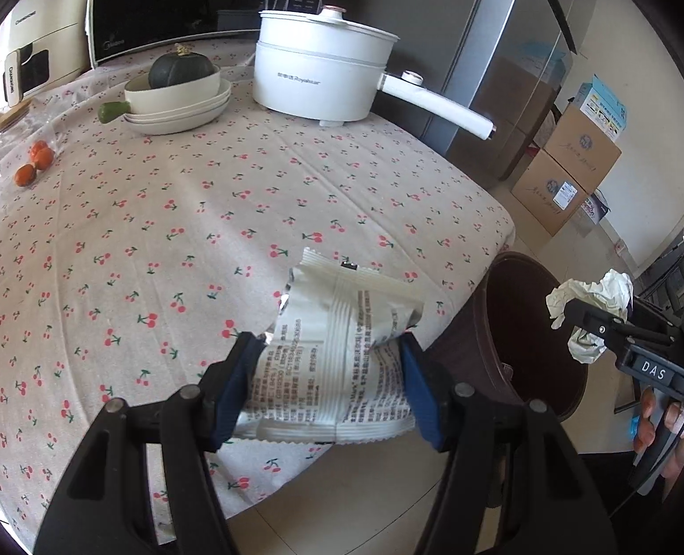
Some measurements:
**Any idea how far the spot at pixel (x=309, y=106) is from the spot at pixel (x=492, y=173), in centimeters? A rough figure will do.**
83 centimeters

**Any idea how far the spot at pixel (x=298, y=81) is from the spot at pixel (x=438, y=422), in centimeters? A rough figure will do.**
41 centimeters

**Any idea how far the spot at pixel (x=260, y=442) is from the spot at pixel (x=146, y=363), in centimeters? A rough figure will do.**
10 centimeters

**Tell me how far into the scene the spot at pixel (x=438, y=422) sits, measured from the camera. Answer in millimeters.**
66 millimeters

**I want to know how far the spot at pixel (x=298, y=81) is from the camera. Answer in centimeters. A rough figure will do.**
31 centimeters

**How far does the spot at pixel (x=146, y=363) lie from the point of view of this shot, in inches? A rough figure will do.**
6 inches

